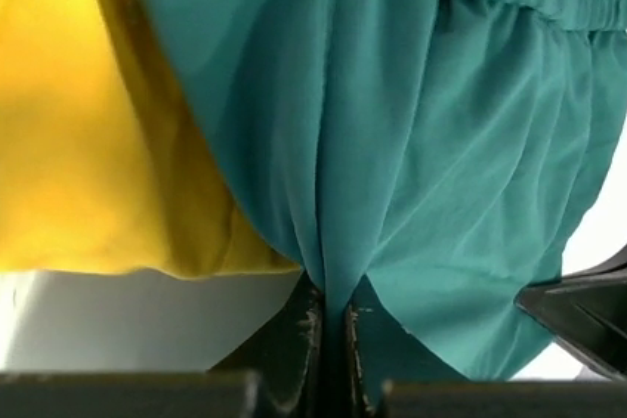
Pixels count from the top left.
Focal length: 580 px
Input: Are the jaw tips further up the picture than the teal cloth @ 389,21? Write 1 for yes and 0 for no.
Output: 0
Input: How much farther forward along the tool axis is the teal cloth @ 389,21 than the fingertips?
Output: About 4.8 centimeters
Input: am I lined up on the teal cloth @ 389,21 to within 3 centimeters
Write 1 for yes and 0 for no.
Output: 0
